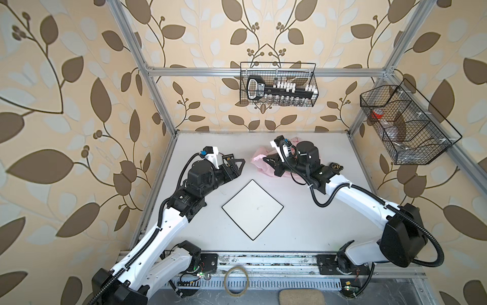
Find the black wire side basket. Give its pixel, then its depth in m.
(413, 132), 0.743 m
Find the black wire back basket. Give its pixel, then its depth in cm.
(264, 84), 84.0 cm
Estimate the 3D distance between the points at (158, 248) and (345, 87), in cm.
109.6
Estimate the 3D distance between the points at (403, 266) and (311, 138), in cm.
85.6
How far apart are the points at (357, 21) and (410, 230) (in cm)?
80.1
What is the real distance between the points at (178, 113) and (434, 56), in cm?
123.2
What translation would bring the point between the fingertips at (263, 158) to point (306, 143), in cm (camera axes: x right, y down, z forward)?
13.7, -5.4, -14.5
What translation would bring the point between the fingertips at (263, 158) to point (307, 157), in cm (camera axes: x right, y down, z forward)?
13.2, -0.8, -16.9
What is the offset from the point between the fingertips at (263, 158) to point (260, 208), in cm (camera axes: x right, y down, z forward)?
-0.6, 24.5, 12.5
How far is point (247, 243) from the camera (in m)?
0.814
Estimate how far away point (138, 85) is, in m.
0.905
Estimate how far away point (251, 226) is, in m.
0.839
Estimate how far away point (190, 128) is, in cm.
125.9
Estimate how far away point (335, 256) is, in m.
0.765
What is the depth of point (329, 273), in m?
0.729
